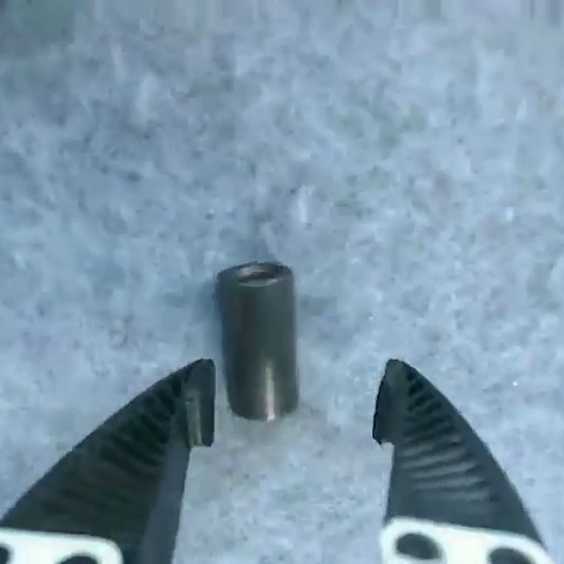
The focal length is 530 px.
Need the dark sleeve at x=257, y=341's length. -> 38 millimetres
